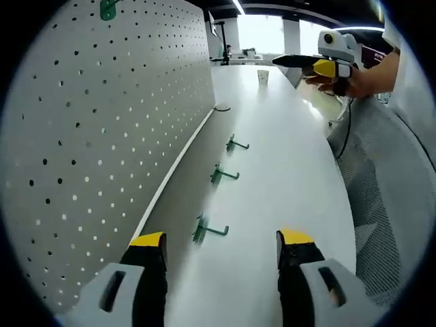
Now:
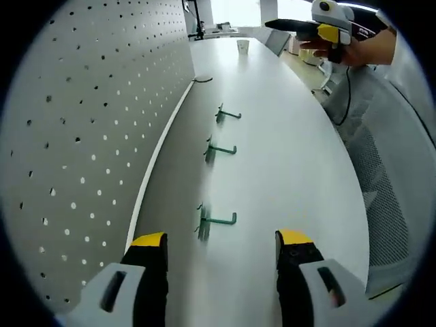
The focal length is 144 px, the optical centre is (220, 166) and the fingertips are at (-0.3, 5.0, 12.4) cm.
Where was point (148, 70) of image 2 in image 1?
[162, 91]
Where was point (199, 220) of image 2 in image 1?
[197, 227]
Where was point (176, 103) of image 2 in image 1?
[194, 129]
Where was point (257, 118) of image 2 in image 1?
[265, 148]
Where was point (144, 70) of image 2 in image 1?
[159, 90]
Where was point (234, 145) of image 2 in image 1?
[237, 172]
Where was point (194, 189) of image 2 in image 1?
[197, 202]
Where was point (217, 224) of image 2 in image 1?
[211, 233]
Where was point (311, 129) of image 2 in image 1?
[312, 161]
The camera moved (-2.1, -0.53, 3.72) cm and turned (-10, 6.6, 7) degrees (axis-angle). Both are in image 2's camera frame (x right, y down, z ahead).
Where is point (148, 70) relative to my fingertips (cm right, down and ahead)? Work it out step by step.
In image 1: (162, 91)
Lens distortion: too large to triangulate
Depth by eye: about 16.6 cm
Right of the camera: about -11.1 cm
Down from the camera: about -14.8 cm
From the fingertips = (right, down, depth) - fingertips = (-11.1, -14.8, 16.6) - (-0.3, 5.0, 12.4) = (-10.8, -19.8, 4.2) cm
Would the fingertips close on that exact spot? no
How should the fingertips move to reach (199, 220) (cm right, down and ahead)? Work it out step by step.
In image 1: (197, 227)
Lens distortion: too large to triangulate
Depth by eye: about 15.6 cm
Right of the camera: about -2.3 cm
Down from the camera: about 6.2 cm
From the fingertips = (right, down, depth) - fingertips = (-2.3, 6.2, 15.6) - (-0.3, 5.0, 12.4) = (-2.0, 1.2, 3.2) cm
Would the fingertips close on that exact spot? no
